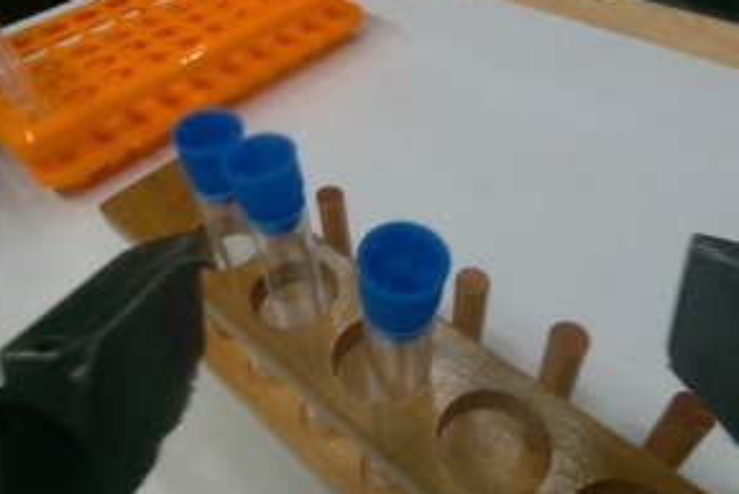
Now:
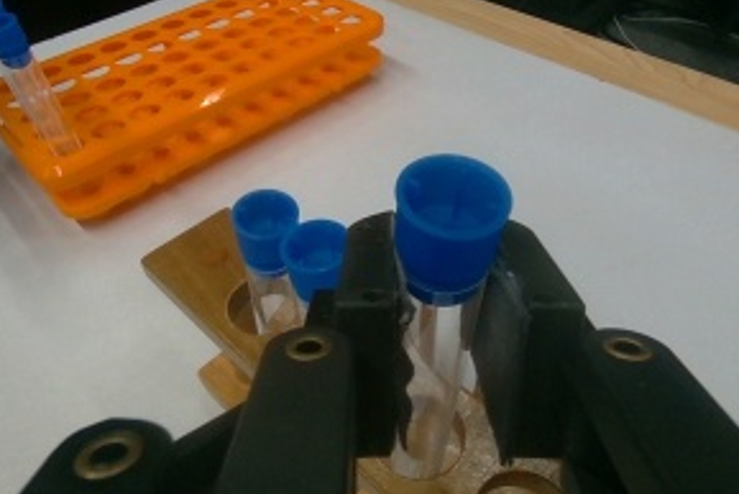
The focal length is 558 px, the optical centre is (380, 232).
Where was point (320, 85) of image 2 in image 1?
[300, 45]
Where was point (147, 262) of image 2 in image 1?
[105, 207]
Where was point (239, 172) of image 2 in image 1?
hidden
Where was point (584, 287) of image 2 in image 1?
[575, 230]
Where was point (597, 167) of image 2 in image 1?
[587, 111]
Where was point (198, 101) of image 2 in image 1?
[170, 62]
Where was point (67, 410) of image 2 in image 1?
hidden
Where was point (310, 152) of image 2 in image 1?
[292, 112]
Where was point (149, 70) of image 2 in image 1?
[122, 36]
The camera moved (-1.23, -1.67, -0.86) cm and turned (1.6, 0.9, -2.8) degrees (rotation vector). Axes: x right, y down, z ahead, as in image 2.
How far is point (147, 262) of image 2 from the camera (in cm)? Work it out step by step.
Match in image 1: (105, 207)
Lens distortion: small
Corrected for the turn = (105, 207) rotated by (-1.6, -0.9, 2.8) degrees = (96, 209)
Parallax in y = 209 − 262 = -53 px
Pixels from centre = 209 − 232 = -23 px
Depth = (focal length × move down − pixels from centre × move ahead) / parallax = (558 × (-1.67) − (-23) × (-0.86)) / (-53) = (-931.86 − 19.78) / (-53) = -951.64 / (-53) = 18.0 cm
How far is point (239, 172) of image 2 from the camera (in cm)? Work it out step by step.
Match in image 1: hidden, so can't triangulate
Estimated depth ≈ 34.7 cm
